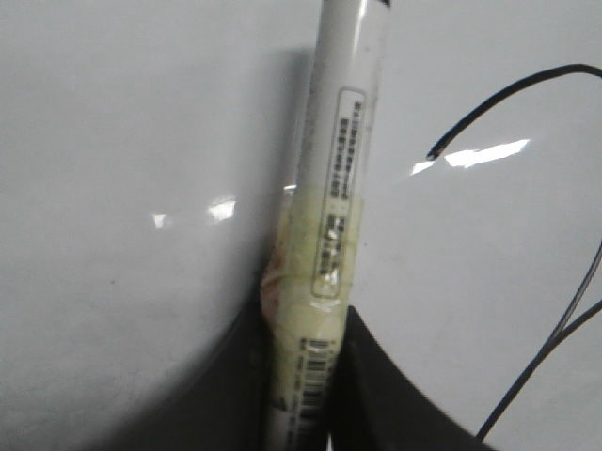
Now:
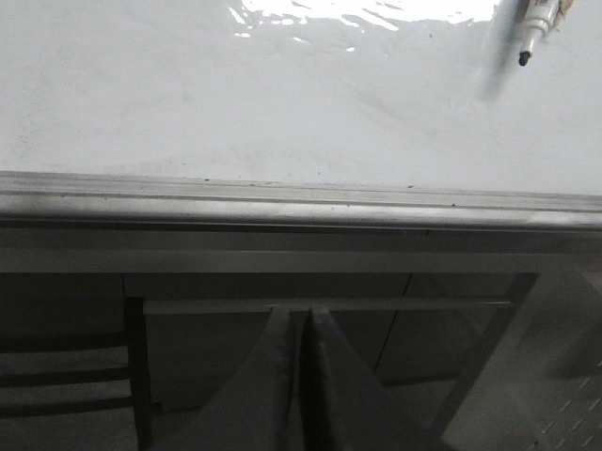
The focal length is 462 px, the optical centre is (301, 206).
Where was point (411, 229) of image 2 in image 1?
out of view
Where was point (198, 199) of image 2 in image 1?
out of view
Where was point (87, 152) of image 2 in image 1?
out of view
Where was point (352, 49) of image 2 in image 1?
out of view
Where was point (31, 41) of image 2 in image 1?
out of view
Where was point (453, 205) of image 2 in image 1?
out of view
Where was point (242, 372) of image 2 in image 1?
on the gripper
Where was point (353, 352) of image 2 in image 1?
on the gripper
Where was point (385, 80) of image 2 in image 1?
out of view
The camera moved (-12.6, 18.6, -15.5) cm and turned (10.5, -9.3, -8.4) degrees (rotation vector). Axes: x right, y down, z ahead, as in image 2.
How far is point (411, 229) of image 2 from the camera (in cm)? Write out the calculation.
Match in image 1: out of view, so can't triangulate
Depth by eye ≈ 24.1 cm
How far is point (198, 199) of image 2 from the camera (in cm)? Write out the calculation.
Match in image 1: out of view, so can't triangulate
Depth by eye ≈ 22.0 cm
